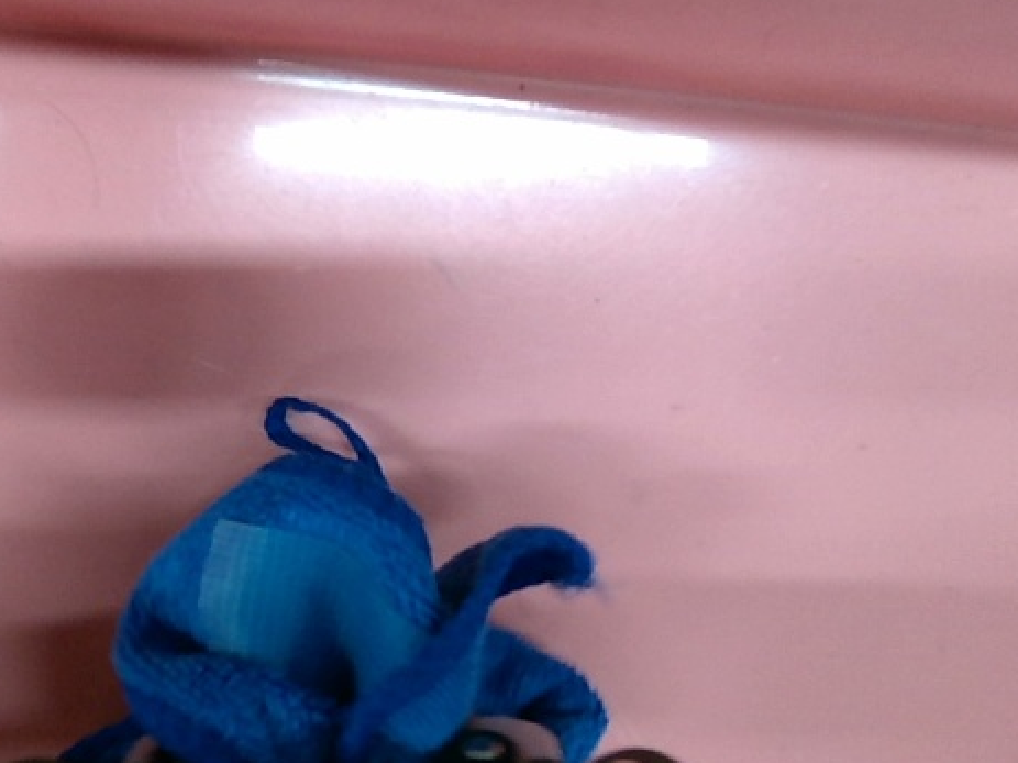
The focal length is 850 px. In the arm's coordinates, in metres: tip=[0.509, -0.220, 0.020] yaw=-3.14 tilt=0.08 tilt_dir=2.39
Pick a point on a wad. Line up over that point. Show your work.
Wad: at (333, 612)
Spot straight below the gripper: (355, 638)
Error right in the picture ≈ -0.003 m
Error up in the picture ≈ 0.029 m
Picture right, in the arm's axes = (cos(yaw), sin(yaw)) = (cos(-3.14), sin(-3.14)) = (-1.000, -0.002)
Picture up, in the arm's axes = (-sin(yaw), cos(yaw)) = (0.002, -1.000)
Move = error right × picture right + error up × picture up = -0.003 × (-1.000, -0.002) + 0.029 × (0.002, -1.000) = (0.003, -0.029) m
Target = tip + move = (0.509, -0.220) + (0.003, -0.029) = (0.512, -0.249) m
Length of the move = √(0.003² + (-0.029)²) = 0.029 m
Already lined up (within 0.02 m)? 0.029 ≥ 0.02, so no
